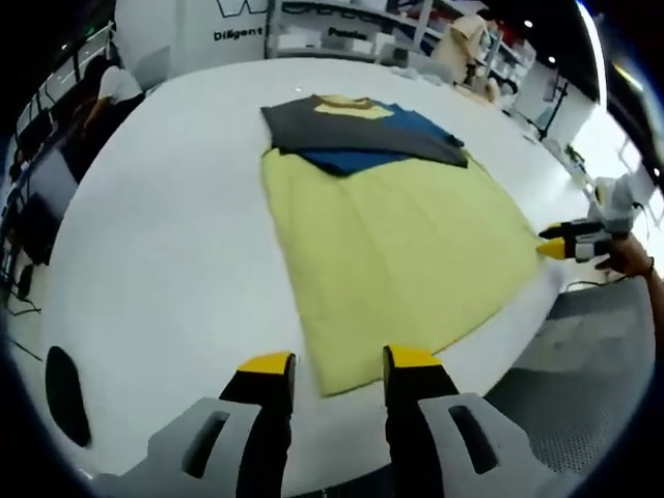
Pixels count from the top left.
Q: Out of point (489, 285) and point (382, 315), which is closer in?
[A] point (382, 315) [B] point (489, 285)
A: [A] point (382, 315)
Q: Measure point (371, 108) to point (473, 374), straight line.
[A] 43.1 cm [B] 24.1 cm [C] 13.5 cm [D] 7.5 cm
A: [A] 43.1 cm
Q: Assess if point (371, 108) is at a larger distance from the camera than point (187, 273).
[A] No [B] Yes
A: [B] Yes
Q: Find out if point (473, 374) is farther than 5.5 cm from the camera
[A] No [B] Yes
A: [B] Yes
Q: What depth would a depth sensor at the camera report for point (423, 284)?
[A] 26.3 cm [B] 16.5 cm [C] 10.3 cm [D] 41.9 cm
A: [B] 16.5 cm
